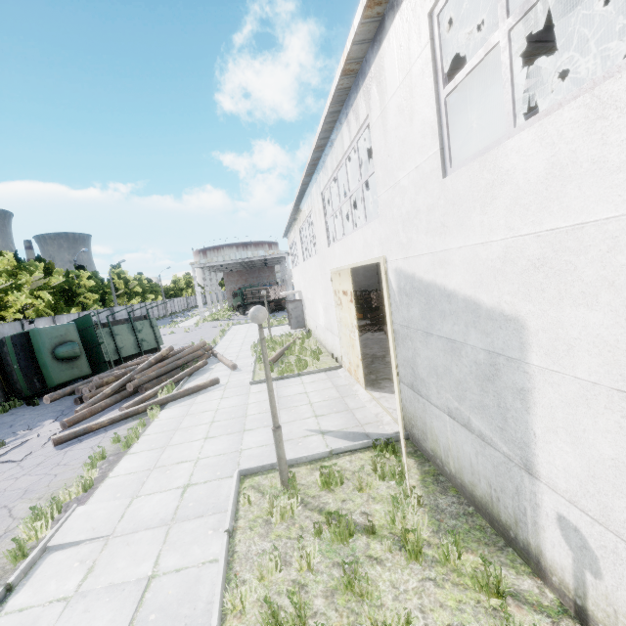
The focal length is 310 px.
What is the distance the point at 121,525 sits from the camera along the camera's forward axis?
18.0 ft

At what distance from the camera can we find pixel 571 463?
3.00 m

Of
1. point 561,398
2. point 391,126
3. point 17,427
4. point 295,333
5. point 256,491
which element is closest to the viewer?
point 561,398

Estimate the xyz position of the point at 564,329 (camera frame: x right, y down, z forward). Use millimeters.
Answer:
(2296, 147, 2854)

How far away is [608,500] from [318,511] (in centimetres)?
388

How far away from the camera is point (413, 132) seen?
16.0ft

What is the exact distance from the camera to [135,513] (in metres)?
5.77

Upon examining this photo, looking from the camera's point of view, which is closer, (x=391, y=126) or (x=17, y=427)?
(x=391, y=126)

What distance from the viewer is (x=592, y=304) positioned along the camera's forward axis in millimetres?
2578

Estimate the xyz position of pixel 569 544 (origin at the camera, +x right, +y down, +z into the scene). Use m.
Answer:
(2.59, 2.34, 3.16)

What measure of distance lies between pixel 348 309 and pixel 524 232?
7336 mm

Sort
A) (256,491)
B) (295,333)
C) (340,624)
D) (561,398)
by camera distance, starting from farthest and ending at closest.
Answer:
1. (295,333)
2. (256,491)
3. (340,624)
4. (561,398)

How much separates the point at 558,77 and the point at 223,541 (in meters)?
14.3

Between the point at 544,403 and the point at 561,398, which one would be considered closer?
the point at 561,398

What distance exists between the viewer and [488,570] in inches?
150

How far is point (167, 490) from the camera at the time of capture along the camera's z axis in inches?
249

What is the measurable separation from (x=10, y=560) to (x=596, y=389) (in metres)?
8.08

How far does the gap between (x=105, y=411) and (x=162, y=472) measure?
6.45m

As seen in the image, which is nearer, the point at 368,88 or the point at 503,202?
the point at 503,202

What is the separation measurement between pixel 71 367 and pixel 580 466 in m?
18.4

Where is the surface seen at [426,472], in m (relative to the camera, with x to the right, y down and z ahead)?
(2.09, 2.94, 5.75)

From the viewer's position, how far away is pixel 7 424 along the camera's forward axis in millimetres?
11680

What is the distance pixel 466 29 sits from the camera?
17.2 ft
